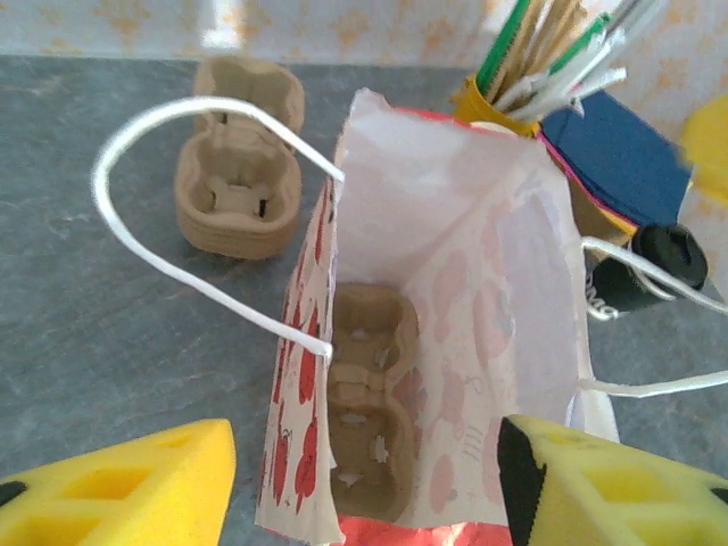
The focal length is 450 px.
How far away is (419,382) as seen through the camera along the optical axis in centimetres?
36.3

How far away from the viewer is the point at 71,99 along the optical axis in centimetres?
48.0

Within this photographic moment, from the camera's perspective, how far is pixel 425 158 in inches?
10.74

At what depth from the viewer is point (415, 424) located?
1.171 feet

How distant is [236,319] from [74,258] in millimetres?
156

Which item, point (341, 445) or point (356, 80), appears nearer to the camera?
point (341, 445)

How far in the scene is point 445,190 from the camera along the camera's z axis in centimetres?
29.8

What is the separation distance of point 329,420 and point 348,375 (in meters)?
0.047

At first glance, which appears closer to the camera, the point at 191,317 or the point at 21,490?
the point at 21,490

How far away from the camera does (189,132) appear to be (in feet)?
1.663

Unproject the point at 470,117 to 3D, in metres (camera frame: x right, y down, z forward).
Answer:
(0.134, -0.187, 0.534)

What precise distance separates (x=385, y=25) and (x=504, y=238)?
0.494 m

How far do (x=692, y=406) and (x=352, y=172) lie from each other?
544 mm

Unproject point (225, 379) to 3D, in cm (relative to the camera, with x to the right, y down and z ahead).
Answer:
(-11.9, 9.4, 40.1)

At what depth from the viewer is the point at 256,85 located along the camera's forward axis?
47.5cm

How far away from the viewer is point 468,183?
0.289 metres

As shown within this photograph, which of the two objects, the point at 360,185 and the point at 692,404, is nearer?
the point at 360,185

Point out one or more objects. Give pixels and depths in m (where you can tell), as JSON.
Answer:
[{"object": "red-and-white paper bag", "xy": [455, 262], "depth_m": 0.329}, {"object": "white cord handle", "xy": [137, 193]}]
